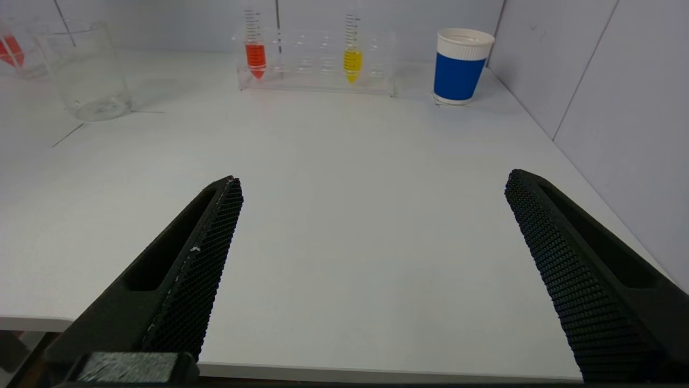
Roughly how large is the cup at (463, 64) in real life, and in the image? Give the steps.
True size ≈ 10.8 cm
Endpoints: (461, 104), (466, 29)
Size in the image = √((466 - 461)² + (104 - 29)²) = 75 px
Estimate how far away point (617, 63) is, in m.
0.344
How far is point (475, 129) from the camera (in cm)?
46.1
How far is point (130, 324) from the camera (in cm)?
6.4
